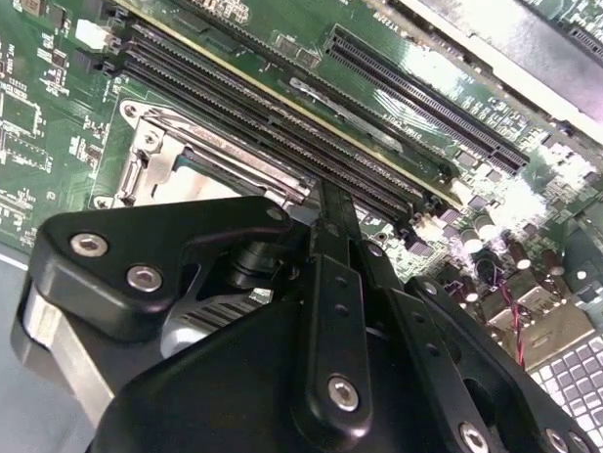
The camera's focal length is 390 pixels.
[INFO] range to the spot at pixel (334, 165) (centimetres): 16.7
[INFO] range to the spot at pixel (417, 141) (centimetres): 16.0
[INFO] range to the spot at pixel (187, 296) (centimetres): 9.3
[INFO] range to the spot at pixel (29, 75) (centimetres): 16.2
